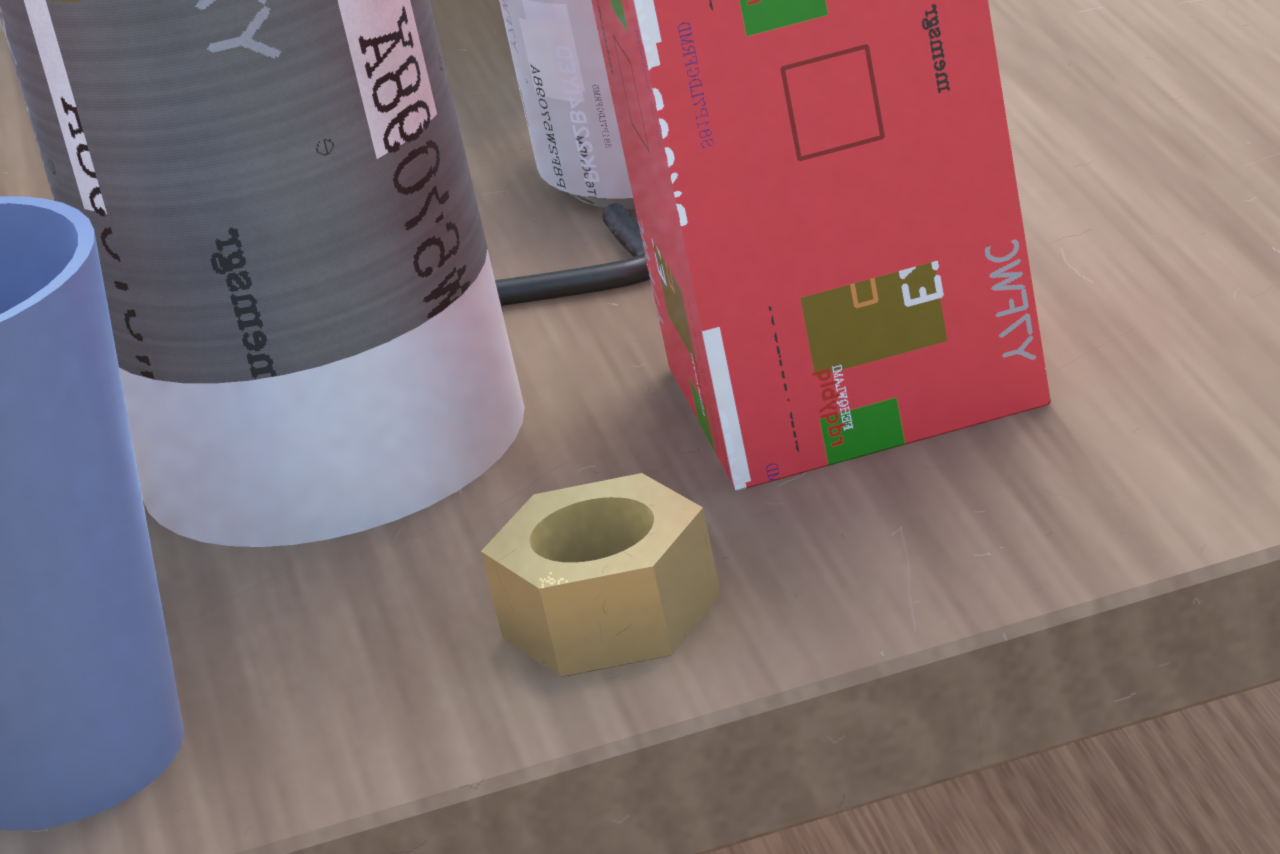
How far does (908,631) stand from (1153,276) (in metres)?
0.149

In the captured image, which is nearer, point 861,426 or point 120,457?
point 120,457

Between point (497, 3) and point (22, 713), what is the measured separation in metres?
0.415

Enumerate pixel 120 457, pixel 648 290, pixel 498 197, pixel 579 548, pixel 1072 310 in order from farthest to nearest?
pixel 498 197 > pixel 648 290 > pixel 1072 310 > pixel 579 548 > pixel 120 457

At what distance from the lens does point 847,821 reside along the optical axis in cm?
192.1

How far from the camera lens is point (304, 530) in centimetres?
75.0

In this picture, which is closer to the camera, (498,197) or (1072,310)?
(1072,310)

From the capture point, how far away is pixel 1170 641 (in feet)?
2.215

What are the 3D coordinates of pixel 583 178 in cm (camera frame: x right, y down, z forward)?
(-1.4, -6.1, 86.8)

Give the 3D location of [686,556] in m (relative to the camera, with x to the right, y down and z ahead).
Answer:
(0.009, 0.025, 0.683)

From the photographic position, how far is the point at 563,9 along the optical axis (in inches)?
33.27

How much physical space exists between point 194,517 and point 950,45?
0.634 ft

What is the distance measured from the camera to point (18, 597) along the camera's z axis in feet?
2.107

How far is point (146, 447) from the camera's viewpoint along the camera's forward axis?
2.490 ft

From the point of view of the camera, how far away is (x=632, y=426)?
0.770 m

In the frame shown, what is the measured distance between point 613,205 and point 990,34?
0.586 ft

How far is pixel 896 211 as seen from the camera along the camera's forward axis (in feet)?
2.343
